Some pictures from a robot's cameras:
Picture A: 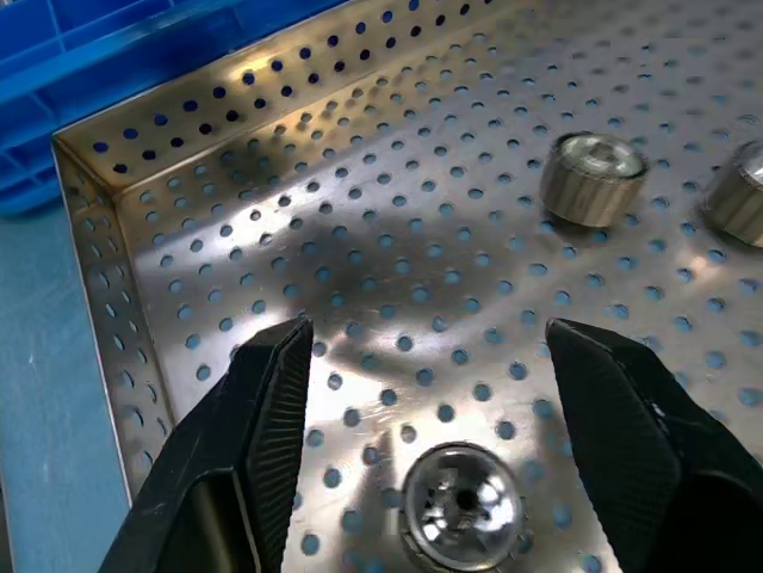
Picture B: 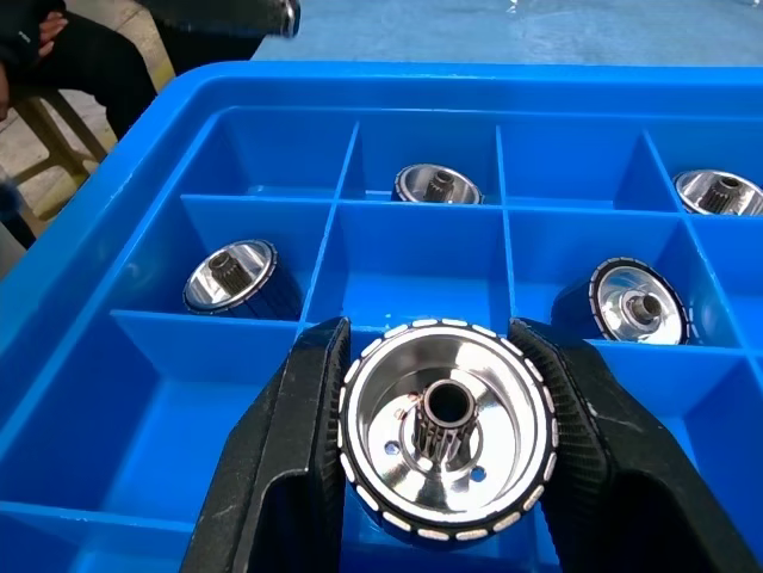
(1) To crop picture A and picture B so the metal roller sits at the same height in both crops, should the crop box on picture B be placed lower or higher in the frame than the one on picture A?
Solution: lower
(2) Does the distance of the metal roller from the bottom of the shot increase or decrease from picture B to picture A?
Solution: increase
